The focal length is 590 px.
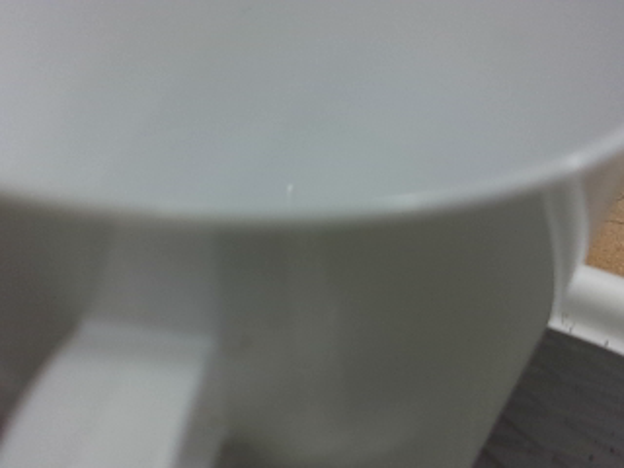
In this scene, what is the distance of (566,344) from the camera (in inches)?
5.72

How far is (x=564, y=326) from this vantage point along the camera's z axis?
14.8 centimetres

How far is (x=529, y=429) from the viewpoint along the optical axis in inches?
4.99

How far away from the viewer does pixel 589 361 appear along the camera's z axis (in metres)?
0.14

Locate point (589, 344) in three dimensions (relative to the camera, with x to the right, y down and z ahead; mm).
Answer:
(64, 27, 145)

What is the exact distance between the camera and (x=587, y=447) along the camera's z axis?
0.407ft

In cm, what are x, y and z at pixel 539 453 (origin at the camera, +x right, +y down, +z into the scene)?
(4.4, 4.5, 12.2)

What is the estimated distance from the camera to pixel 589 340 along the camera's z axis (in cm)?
14.5

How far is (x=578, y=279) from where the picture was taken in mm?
149

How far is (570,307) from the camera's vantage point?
5.88 inches

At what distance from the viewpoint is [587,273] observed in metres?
0.15
